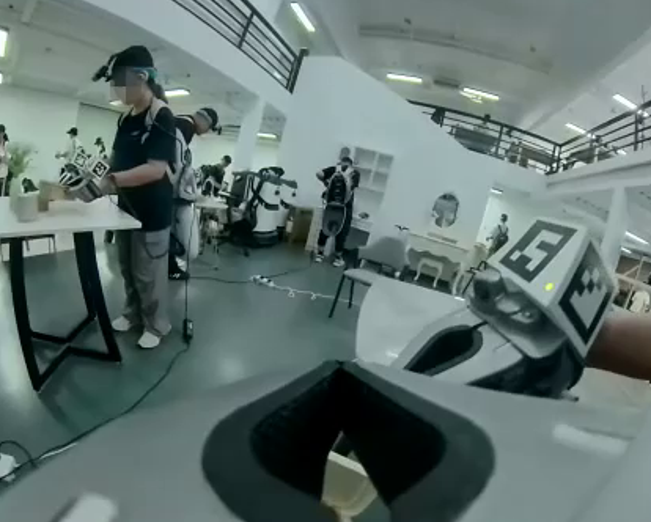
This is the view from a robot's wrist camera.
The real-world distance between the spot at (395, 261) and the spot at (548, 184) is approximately 185.5 in.
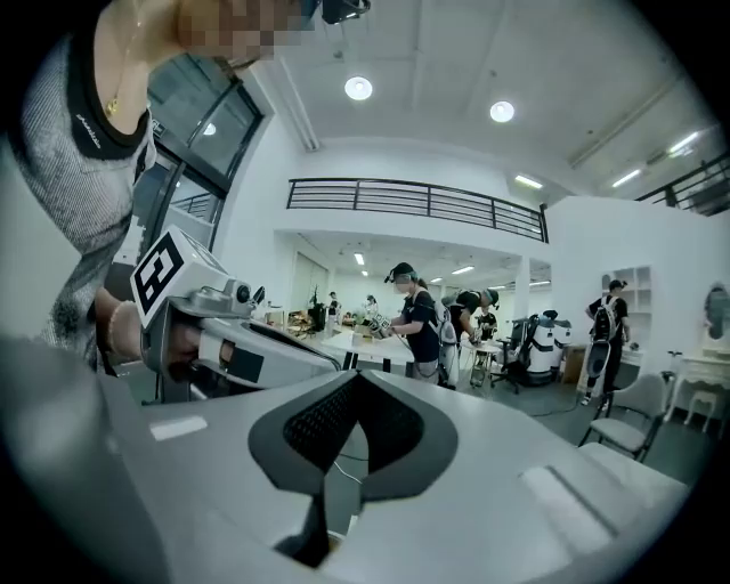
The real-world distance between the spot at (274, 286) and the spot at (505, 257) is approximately 201.9 in.
